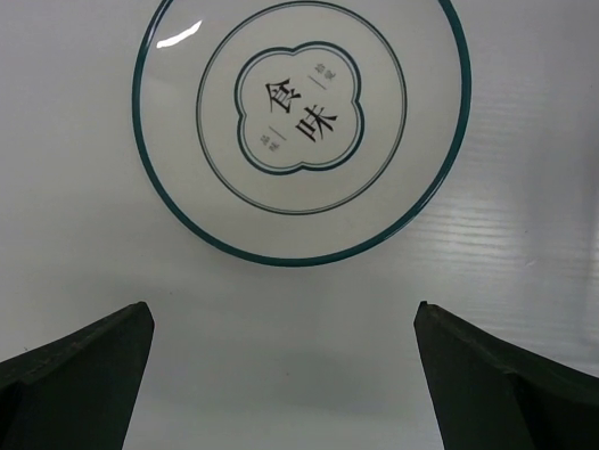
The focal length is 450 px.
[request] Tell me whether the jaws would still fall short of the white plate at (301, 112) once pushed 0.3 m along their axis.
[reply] No.
